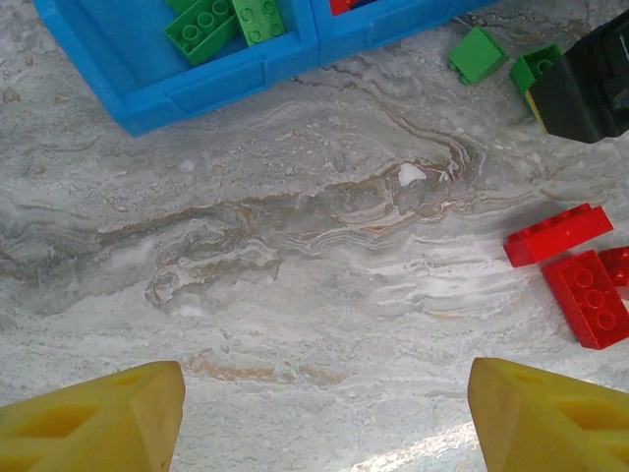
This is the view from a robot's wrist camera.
Left or right: which way must the jaws travel to line up with the stray green brick at (479, 56)?
Answer: right
What's the remaining forward stroke to the stray green brick at (479, 56)?
Answer: 26.9cm
wrist camera vertical offset from the gripper's centerline to the stray green brick at (479, 56)
Answer: 7.0cm up
